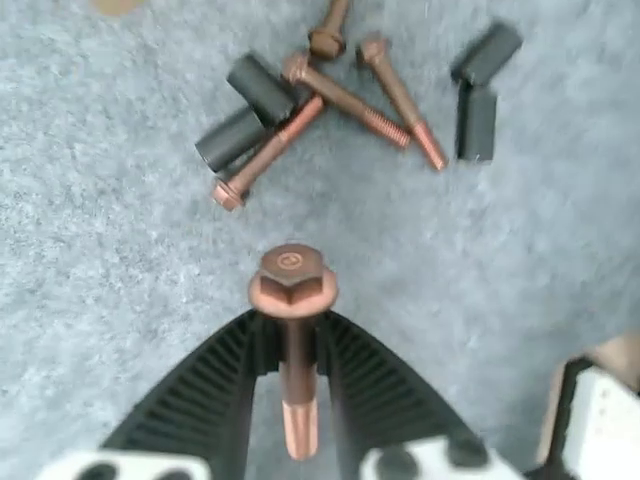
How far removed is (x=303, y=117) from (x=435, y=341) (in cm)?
14.2

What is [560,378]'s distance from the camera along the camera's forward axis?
0.853ft

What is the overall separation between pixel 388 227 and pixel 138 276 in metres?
0.137

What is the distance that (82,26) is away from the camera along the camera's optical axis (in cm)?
23.0

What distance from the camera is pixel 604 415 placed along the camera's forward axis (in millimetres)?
248

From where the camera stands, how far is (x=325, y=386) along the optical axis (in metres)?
0.251

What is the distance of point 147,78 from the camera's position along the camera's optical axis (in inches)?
9.21

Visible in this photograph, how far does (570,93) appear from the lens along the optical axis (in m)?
0.246

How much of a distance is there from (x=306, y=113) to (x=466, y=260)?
0.119 meters

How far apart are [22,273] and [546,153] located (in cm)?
28.8

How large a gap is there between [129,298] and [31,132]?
9.9 cm

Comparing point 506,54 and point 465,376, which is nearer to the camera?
point 506,54

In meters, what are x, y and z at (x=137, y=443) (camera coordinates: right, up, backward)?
(-0.032, -0.036, -0.080)

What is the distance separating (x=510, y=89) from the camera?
0.801 feet

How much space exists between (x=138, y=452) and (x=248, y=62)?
0.619 feet

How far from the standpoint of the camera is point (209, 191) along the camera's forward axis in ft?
0.789

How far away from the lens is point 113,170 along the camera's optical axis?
237 millimetres

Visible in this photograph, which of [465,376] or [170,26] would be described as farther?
[465,376]

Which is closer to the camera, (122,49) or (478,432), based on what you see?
(122,49)

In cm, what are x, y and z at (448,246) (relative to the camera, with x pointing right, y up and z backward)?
(7.2, -0.3, -25.0)

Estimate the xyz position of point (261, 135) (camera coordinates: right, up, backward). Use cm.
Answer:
(-2.9, 5.2, -22.5)
